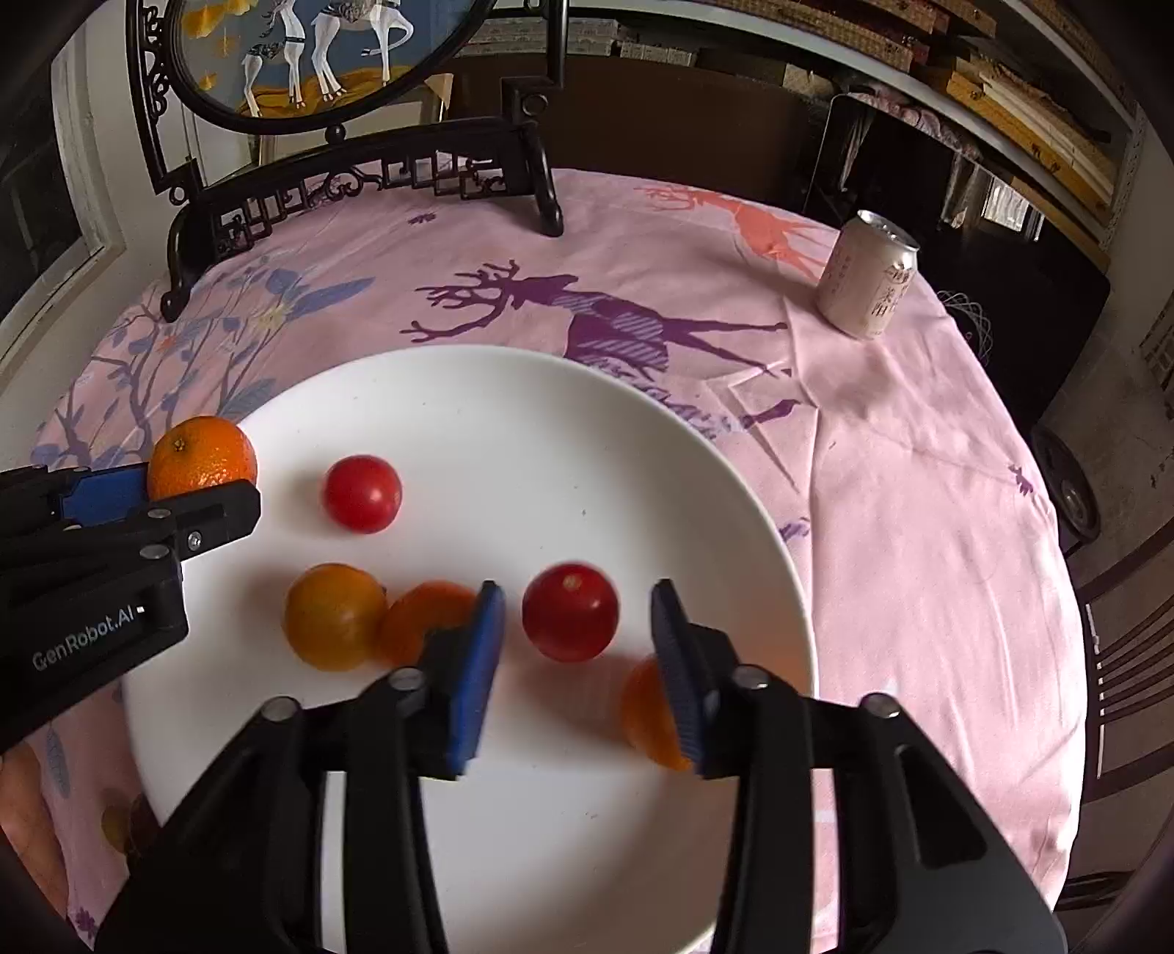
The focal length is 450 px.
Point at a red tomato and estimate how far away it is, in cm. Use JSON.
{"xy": [571, 611], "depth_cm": 12.1}
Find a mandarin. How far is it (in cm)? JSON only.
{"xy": [202, 456], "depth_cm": 10.8}
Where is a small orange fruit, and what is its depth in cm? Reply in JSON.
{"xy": [423, 617], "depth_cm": 12.2}
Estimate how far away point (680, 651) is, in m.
0.083
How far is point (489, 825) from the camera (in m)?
0.112
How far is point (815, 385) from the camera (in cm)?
23.8
